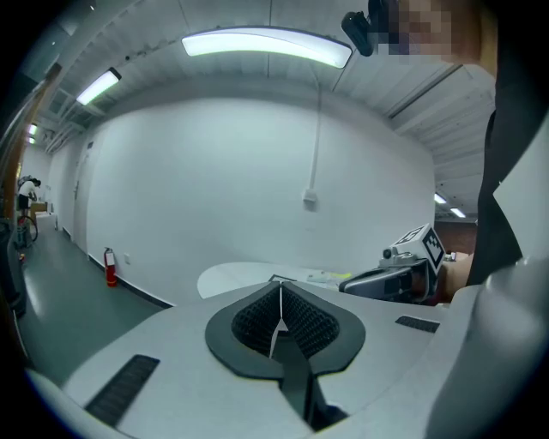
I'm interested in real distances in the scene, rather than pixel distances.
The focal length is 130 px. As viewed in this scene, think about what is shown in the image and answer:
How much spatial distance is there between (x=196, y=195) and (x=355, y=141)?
1491mm

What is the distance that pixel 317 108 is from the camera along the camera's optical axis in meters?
0.97

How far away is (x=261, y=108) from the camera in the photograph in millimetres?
936

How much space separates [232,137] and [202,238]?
860mm

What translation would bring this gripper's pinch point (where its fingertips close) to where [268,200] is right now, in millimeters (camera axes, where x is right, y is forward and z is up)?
(-69, 859, 199)

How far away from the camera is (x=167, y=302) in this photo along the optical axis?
0.93 metres

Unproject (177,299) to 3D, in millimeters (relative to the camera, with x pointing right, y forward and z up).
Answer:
(-936, 941, -769)

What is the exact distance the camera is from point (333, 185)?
99.8 cm

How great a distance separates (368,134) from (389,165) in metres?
0.38

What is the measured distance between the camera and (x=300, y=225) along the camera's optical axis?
0.99 meters

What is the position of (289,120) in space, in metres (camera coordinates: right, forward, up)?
(0.115, 0.955, 0.856)

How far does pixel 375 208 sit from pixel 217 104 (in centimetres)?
177.0

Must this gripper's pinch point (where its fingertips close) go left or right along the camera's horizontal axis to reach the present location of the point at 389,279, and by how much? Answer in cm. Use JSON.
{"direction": "right", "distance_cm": 14.2}

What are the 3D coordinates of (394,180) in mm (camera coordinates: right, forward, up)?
(1229, 1043, 406)

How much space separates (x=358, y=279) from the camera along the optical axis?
0.545 ft

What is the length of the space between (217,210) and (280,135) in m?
0.79

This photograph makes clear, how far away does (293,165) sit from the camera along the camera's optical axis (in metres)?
0.97

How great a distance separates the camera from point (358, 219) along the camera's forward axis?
1.02m

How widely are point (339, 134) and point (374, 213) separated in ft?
2.64

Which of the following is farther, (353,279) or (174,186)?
(174,186)

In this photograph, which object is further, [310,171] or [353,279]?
[310,171]

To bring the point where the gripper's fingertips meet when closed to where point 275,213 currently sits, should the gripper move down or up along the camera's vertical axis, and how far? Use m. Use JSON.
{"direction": "up", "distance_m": 0.101}

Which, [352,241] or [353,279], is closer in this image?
[353,279]

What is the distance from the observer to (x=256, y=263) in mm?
913

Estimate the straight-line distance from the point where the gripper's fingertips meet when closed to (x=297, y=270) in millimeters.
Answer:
871
